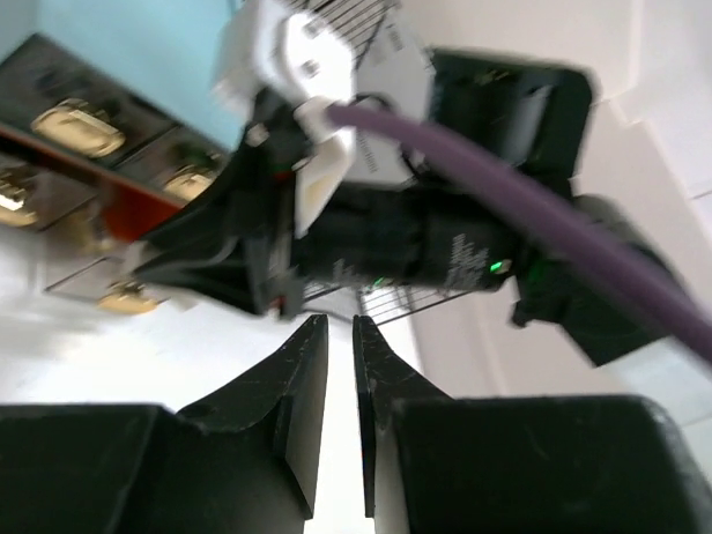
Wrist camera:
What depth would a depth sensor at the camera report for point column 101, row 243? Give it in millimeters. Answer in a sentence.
Seen from the camera, point column 101, row 243 lies at a depth of 338 mm.

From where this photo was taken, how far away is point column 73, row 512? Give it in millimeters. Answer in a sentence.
The picture puts point column 73, row 512 at a depth of 29 mm.

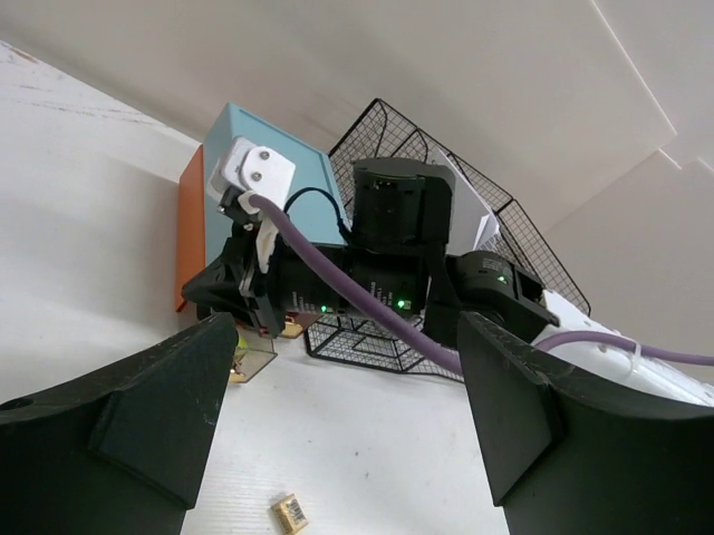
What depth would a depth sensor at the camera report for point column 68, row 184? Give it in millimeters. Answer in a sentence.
Seen from the camera, point column 68, row 184 lies at a depth of 493 mm.

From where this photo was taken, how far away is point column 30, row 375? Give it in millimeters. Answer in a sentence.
The picture puts point column 30, row 375 at a depth of 356 mm.

